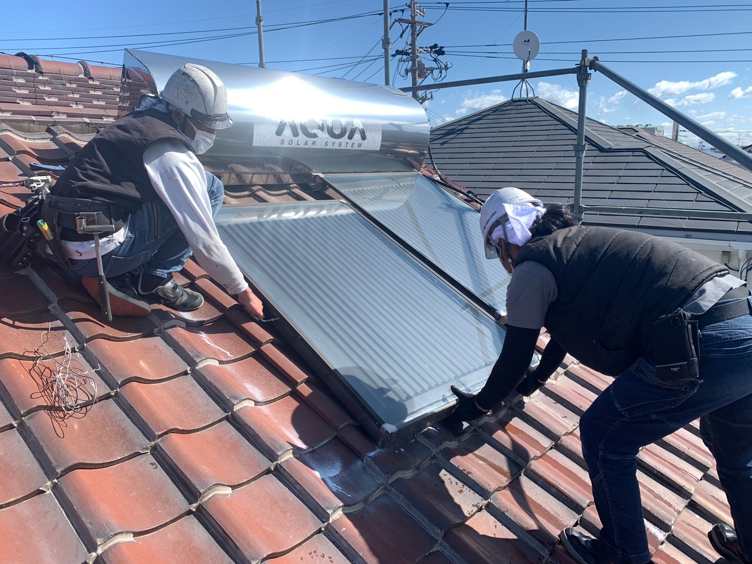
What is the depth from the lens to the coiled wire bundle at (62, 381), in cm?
185.1
